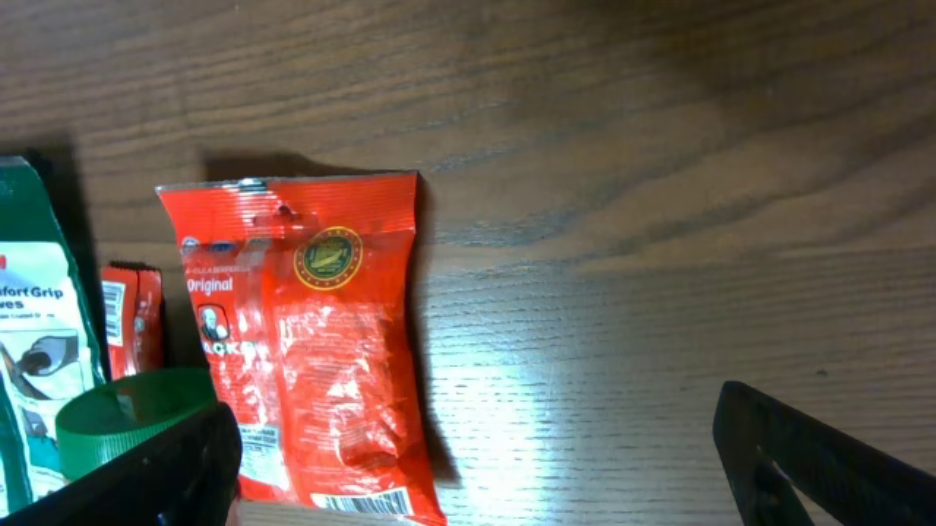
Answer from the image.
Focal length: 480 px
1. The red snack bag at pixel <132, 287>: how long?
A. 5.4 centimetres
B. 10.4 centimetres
A.
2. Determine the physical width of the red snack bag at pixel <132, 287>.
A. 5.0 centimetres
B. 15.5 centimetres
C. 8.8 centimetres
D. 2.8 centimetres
D.
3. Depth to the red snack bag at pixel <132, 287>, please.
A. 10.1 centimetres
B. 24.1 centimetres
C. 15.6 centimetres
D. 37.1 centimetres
B.
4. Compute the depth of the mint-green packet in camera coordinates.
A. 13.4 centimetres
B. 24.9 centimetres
B.
